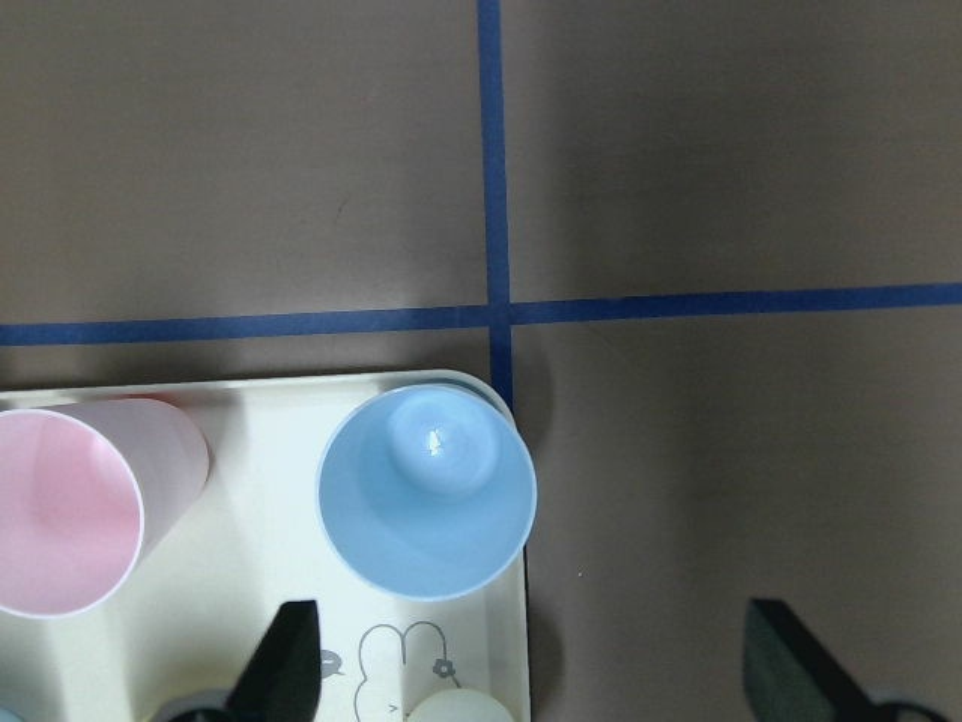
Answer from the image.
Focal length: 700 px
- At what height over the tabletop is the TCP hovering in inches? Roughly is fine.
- 6 inches
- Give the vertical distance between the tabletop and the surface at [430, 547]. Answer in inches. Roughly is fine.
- 2 inches
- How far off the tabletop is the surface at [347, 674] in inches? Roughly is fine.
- 0 inches
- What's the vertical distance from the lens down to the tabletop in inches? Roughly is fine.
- 12 inches
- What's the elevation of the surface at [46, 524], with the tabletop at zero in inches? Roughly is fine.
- 2 inches
